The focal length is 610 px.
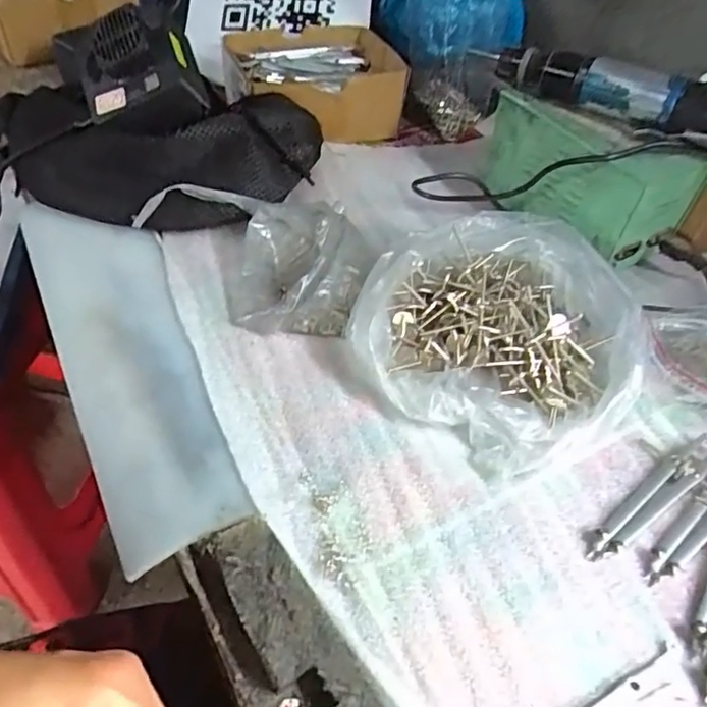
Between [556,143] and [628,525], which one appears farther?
[556,143]

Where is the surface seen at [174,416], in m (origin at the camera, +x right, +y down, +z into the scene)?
(-0.109, 0.038, 0.372)

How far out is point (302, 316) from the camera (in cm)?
42.9

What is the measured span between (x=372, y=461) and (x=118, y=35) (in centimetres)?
35.7

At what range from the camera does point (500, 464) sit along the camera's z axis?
0.363 meters

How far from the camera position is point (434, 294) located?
0.450 meters

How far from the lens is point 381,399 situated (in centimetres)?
39.0

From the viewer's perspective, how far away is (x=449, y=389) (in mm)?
376

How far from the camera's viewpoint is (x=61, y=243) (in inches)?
18.92

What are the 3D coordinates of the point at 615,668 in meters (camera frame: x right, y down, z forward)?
(0.129, 0.155, 0.300)

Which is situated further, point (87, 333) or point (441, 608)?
point (87, 333)

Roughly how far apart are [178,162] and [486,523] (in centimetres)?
34.9

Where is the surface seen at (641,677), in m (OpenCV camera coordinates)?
(0.141, 0.159, 0.298)

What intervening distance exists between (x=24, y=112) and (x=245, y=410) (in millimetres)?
369

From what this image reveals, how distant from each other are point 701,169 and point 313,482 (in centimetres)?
38.6

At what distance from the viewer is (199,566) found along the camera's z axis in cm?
30.8

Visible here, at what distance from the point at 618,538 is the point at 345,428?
169 mm

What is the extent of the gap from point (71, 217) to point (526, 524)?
41.5cm

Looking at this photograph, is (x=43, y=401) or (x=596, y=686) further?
(x=43, y=401)

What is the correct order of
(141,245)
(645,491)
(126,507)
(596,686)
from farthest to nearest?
(141,245)
(645,491)
(126,507)
(596,686)

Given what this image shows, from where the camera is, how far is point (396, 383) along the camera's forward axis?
0.393 metres

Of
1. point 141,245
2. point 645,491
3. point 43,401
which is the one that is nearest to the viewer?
point 645,491

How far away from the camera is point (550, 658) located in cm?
29.9
